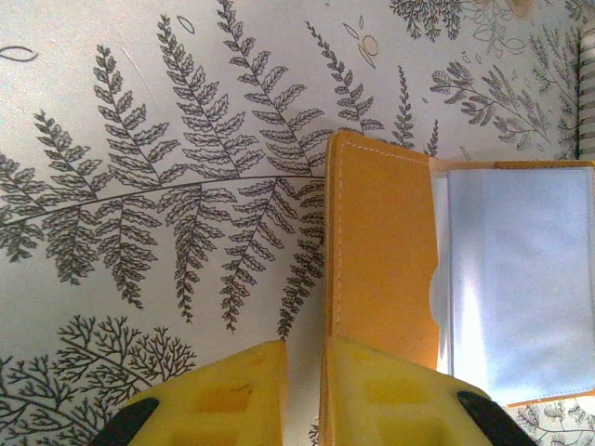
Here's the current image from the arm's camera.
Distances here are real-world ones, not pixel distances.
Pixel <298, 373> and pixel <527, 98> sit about 19.0 centimetres from each other.
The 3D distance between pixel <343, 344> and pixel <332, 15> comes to 10.6 centimetres.
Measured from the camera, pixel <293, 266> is 11.1 centimetres away.
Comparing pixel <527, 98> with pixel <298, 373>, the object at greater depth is pixel <527, 98>.
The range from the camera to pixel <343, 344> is 8.5 centimetres.
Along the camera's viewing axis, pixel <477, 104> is 16.9 centimetres out.
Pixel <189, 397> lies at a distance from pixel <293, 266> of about 5.2 centimetres.
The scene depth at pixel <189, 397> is 6.5 centimetres.
